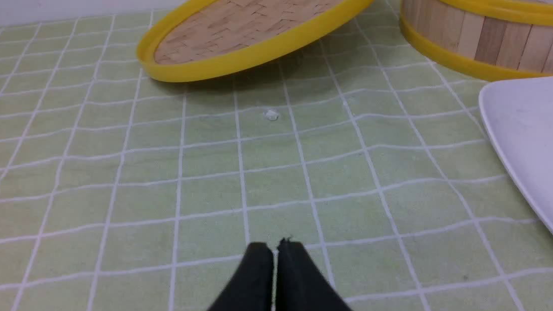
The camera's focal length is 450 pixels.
Checking: how far is the plate at 540,146 from point 35,234, in cm? 36.4
Checking: how far is point 117,260 from point 173,125, in cm? 14.4
Checking: how far is point 411,0 from point 242,237, in cm? 30.7
Checking: how far is point 183,267 from point 433,247, in cm? 15.6
distance from camera to the plate at 540,146, in cm? 33.5
Is point 173,125 nearer to the camera than point 117,260, or the other way round? point 117,260
Can you tell how far point 433,247 is from the camera, in cm? 28.2
